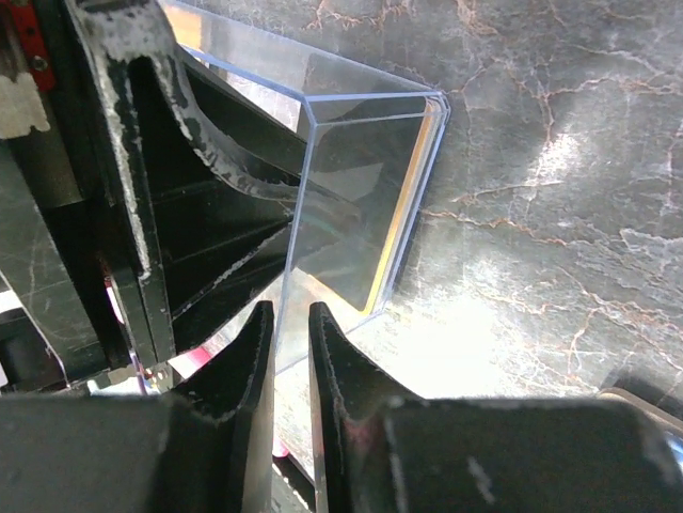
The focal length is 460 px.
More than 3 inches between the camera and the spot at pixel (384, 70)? Yes
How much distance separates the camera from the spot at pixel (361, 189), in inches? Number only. 5.8
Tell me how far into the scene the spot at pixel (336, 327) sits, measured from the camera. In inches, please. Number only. 4.6
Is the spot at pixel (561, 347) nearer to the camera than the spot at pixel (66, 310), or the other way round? spot at pixel (66, 310)
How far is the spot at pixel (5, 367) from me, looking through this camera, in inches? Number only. 14.3
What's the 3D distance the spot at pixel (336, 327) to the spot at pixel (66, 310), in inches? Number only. 2.5
